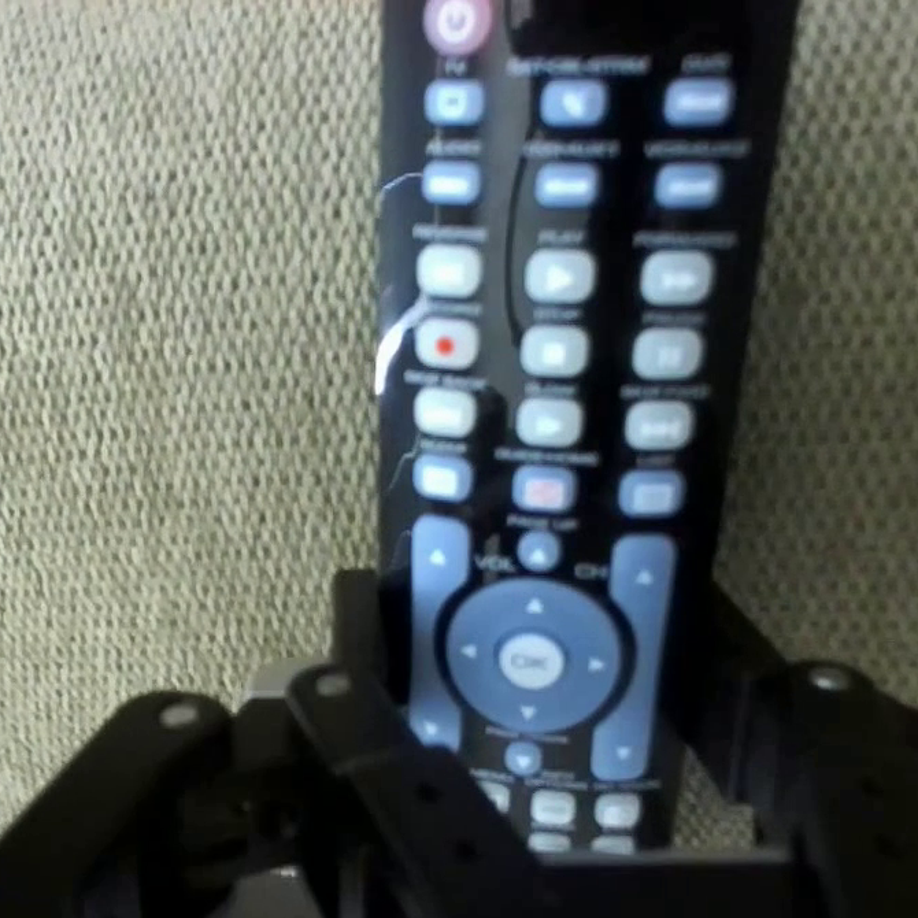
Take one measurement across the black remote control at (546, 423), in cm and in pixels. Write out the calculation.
True span ≈ 4.7 cm
Edges: (382, 421), (731, 427)
Apparent span = √((731 - 382)² + (427 - 421)²) = 349 px
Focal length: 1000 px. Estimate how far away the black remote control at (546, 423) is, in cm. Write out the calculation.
Depth = focal length × true span / apparent span = 1000 × 4.7 / 349 = 13.5 cm
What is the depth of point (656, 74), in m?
0.12
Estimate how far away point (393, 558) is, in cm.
14.9
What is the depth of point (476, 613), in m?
0.15
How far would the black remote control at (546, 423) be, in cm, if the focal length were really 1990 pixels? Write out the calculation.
Depth = focal length × true span / apparent span = 1990 × 4.7 / 349 = 26.8 cm
